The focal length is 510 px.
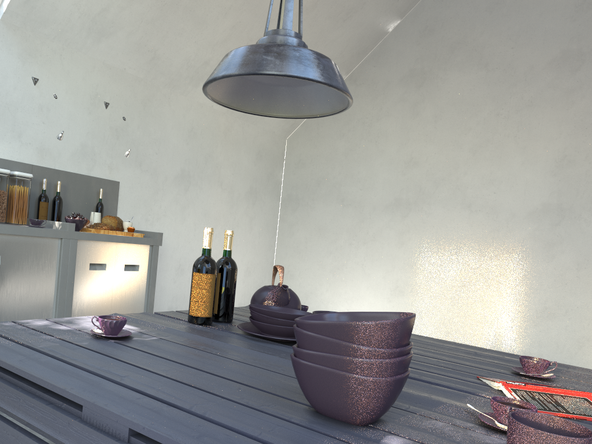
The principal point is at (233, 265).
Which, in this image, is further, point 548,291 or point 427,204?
point 427,204

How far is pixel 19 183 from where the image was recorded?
11.0 ft

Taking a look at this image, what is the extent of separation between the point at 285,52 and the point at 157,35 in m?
3.02

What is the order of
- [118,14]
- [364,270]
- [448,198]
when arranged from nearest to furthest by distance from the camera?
[118,14], [448,198], [364,270]

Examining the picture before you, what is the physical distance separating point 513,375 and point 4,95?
330 centimetres

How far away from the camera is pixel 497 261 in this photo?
457 cm

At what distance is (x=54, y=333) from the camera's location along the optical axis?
142 centimetres

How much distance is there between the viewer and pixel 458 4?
15.8ft

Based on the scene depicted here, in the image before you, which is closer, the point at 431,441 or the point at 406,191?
the point at 431,441

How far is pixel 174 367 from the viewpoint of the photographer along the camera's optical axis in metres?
1.18

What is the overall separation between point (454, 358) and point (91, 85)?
3.27m

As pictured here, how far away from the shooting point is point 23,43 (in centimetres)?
341

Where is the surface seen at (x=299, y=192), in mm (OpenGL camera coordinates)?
(777, 846, -5866)

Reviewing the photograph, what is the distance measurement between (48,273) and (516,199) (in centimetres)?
396

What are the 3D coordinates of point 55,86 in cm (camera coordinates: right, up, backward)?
(-126, 128, -361)

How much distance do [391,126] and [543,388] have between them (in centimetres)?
440

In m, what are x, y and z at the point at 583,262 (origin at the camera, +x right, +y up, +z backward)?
(2.89, 0.02, -4.18)

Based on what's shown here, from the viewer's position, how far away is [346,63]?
5.33 m

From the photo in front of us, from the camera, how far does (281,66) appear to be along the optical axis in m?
1.25

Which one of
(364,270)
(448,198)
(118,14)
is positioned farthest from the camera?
(364,270)

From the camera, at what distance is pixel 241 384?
1118 mm

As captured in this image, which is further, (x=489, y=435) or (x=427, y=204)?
(x=427, y=204)

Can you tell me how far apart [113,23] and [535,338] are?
14.0ft
